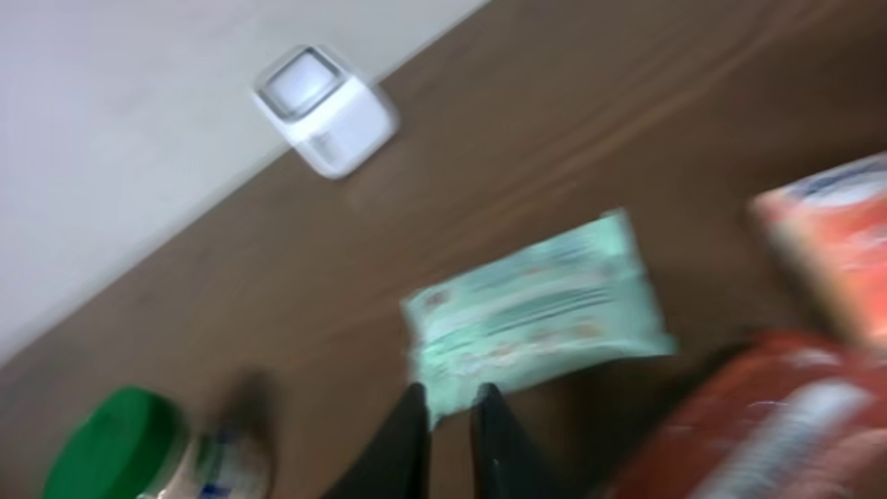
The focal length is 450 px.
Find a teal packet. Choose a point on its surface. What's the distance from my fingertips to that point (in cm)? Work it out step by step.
Where the fingertips would meet: at (442, 409), depth ≈ 9.5 cm
Teal packet: at (549, 312), depth ≈ 20.2 cm
Ahead = object depth - fingertip depth = 20.2 - 9.5 = 10.7 cm
Right of the fingertips ≈ 4.7 cm
Down from the fingertips ≈ -0.6 cm
Total distance = sqrt(ahead^2 + right^2 + down^2) = sqrt(10.7^2 + 4.7^2 + (-0.6)^2) = 11.7 cm
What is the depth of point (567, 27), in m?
0.396
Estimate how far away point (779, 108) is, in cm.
23.6
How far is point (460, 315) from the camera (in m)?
0.225
